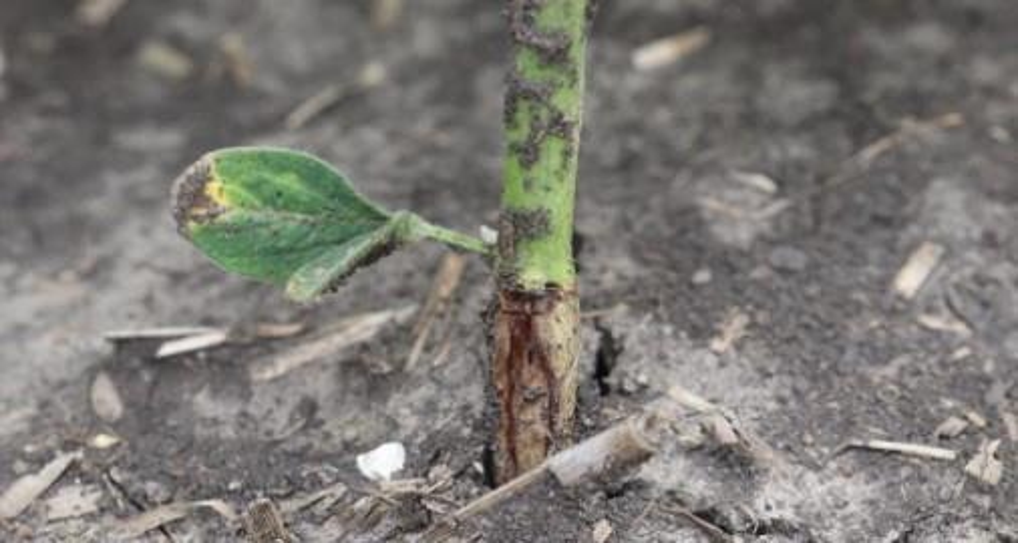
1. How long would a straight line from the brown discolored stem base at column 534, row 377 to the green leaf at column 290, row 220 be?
About 30 mm
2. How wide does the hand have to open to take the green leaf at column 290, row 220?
About 13 mm
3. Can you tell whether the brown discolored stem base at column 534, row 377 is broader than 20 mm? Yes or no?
No
